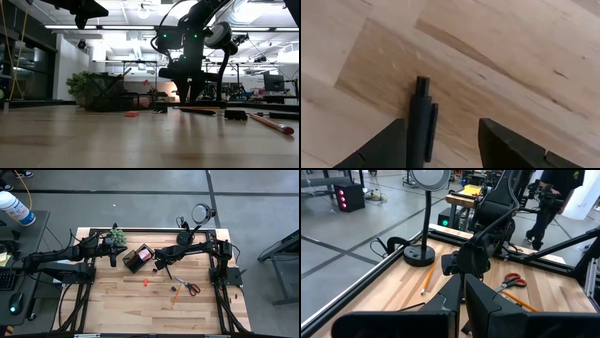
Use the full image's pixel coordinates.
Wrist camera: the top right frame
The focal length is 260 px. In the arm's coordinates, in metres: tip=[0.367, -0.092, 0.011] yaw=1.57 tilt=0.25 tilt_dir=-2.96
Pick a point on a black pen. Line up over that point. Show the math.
Black pen: pixel (420, 119)
Where the gripper would land: (445, 117)
Error right in the image ≈ -0.012 m
Error up in the image ≈ 0.000 m
Image right, in the arm's axes = (cos(yaw), sin(yaw)) = (cos(1.57), sin(1.57)) = (0.001, 1.000)
Image up, in the arm's axes = (-sin(yaw), cos(yaw)) = (-1.000, 0.001)
Move = error right × image right + error up × image up = -0.012 × (0.001, 1.000) + 0.000 × (-1.000, 0.001) = (0.000, -0.012) m
New position = tip + move = (0.367, -0.092) + (0.000, -0.012) = (0.367, -0.104) m
Length of the move = √(0.000² + (-0.012)²) = 0.012 m
Lined up already (within 0.02 m)? 0.012 < 0.02, so yes
